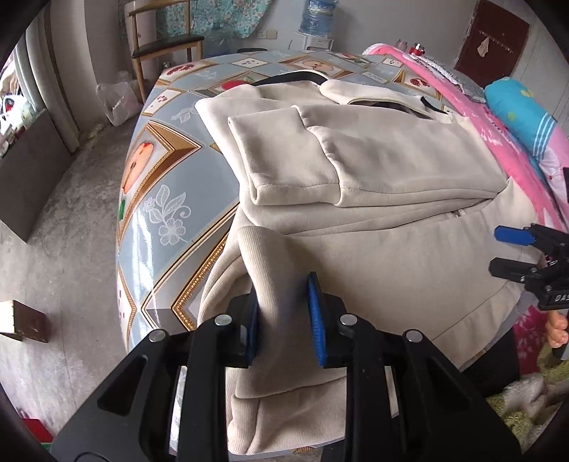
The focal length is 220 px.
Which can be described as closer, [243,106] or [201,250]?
[201,250]

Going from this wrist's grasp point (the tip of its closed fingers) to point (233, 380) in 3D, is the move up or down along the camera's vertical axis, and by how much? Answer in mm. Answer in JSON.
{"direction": "down", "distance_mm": 41}

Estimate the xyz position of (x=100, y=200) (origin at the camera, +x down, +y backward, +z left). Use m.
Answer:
(-0.108, -0.673, 0.790)

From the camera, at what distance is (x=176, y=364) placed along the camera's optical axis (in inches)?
2.49

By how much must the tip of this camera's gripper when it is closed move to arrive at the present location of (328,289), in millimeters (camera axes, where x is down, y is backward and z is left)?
(3, 8, -25)

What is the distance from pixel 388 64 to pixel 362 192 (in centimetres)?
63.0

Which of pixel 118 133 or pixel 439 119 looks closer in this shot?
pixel 439 119

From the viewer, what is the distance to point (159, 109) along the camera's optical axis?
0.241m

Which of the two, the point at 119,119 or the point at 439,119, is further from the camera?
the point at 119,119

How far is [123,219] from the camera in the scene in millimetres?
169

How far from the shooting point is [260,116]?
0.191 meters

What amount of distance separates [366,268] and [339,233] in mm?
29

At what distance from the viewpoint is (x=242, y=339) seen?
0.233ft

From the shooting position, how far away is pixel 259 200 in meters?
0.137

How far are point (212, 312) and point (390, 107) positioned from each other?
1.090 ft

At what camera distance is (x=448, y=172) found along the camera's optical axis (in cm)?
21.0

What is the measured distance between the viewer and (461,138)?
0.269 metres

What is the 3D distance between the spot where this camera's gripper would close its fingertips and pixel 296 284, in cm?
2.0

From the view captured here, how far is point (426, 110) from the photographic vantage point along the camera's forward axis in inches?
12.96

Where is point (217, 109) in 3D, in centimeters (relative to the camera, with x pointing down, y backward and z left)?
(-12.6, -20.3, 7.4)

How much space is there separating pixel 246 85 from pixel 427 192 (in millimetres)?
243

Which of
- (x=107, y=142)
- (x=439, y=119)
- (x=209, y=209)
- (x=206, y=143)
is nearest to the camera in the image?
(x=209, y=209)

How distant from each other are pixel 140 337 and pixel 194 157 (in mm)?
161

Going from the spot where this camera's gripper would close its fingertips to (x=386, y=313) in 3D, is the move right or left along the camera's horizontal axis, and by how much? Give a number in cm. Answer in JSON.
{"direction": "right", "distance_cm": 6.3}

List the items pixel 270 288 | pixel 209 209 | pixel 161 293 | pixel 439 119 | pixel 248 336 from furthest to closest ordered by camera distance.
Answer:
pixel 439 119
pixel 209 209
pixel 161 293
pixel 270 288
pixel 248 336

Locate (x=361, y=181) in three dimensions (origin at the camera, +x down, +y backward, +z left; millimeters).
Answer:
(-35, -162, -60)

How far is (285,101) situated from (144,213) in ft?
0.643
